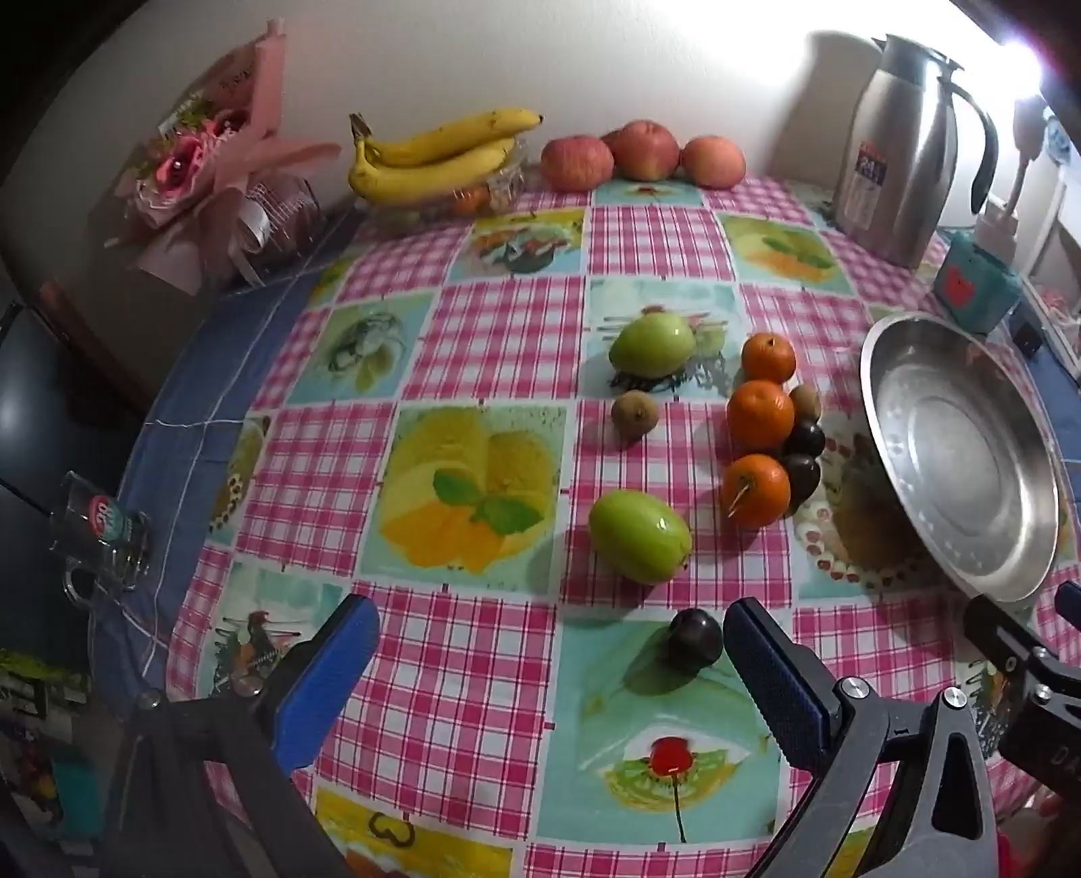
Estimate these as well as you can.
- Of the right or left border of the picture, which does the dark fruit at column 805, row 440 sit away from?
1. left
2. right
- 1. left
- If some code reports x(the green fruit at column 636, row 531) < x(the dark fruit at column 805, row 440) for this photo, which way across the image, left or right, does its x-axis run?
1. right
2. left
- 1. right
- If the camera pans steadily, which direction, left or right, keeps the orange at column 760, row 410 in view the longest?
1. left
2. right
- 2. right
